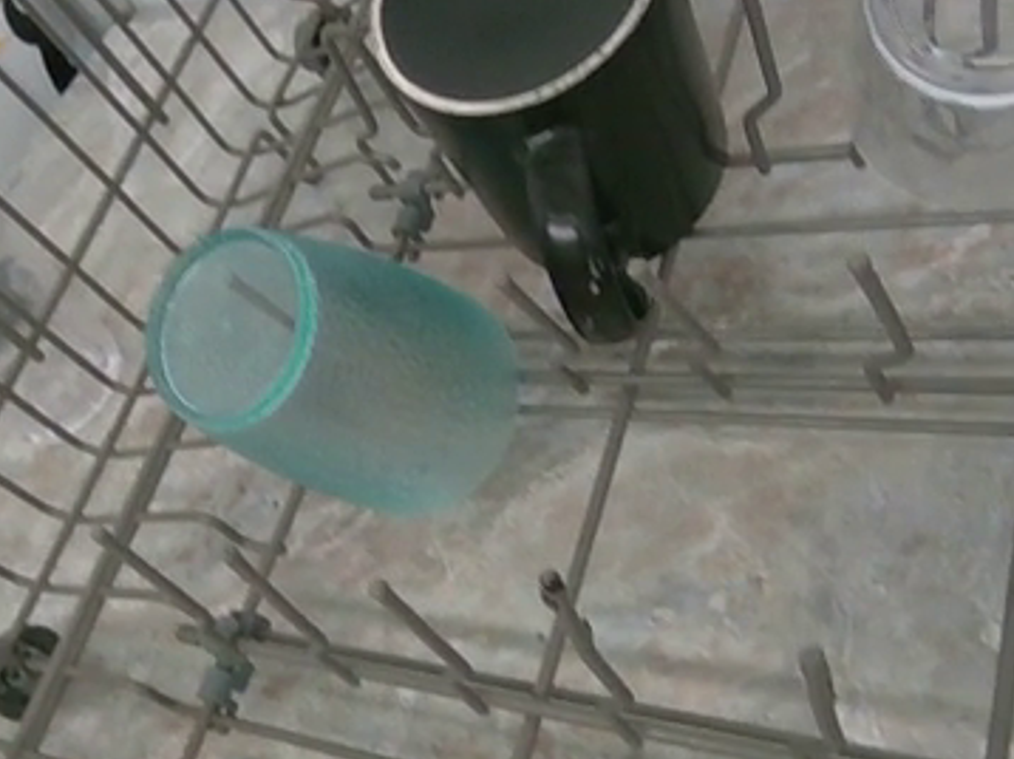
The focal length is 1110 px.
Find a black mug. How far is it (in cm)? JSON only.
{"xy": [533, 21], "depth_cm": 28.2}
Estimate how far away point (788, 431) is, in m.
0.339
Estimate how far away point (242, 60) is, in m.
0.627
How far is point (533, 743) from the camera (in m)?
0.322
